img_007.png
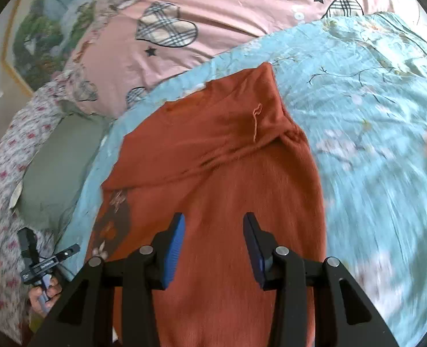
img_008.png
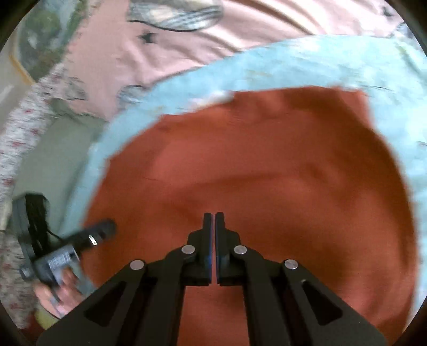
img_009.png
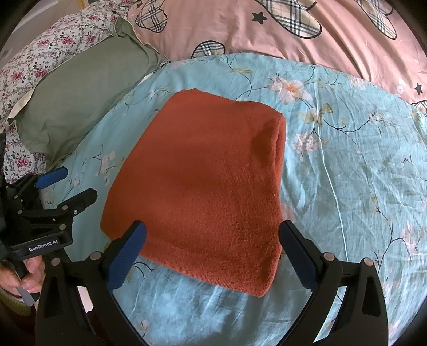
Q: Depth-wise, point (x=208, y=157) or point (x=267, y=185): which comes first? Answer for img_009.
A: point (x=267, y=185)
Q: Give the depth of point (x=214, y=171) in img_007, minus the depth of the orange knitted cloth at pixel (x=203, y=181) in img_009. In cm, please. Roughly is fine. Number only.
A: 7
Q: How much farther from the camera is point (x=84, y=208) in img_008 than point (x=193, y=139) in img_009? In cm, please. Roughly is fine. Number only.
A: 12
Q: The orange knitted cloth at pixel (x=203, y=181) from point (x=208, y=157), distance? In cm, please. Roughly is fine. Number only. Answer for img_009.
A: 4
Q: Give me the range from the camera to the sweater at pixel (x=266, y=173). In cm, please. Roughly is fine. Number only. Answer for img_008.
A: 16
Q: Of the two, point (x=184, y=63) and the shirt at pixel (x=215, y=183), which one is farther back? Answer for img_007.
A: point (x=184, y=63)
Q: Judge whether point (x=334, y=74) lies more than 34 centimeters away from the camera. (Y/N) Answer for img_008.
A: N.
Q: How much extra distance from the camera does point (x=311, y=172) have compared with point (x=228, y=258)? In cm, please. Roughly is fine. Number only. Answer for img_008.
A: 5
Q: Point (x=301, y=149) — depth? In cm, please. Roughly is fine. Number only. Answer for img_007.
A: 19
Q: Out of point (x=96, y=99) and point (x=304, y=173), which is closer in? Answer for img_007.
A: point (x=304, y=173)
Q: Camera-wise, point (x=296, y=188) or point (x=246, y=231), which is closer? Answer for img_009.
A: point (x=246, y=231)
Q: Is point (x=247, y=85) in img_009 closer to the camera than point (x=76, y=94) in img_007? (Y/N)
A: Y.
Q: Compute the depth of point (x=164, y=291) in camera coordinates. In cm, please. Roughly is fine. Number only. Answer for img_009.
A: 16
